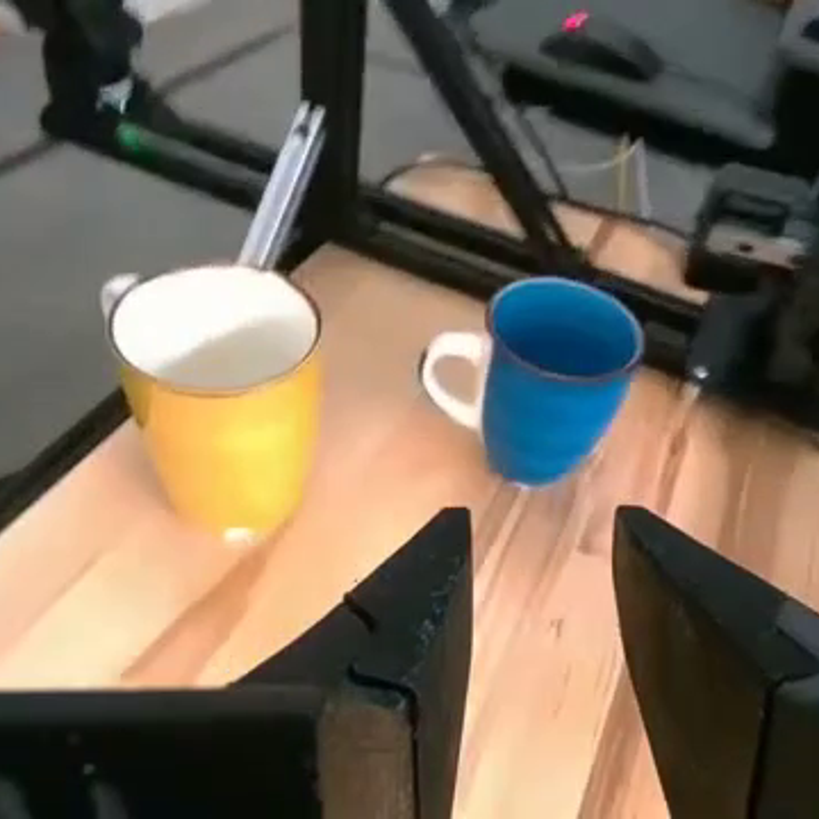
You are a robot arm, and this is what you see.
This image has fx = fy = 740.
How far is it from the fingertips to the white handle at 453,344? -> 309 millimetres.
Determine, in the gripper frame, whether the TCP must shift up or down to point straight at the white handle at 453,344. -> Down.
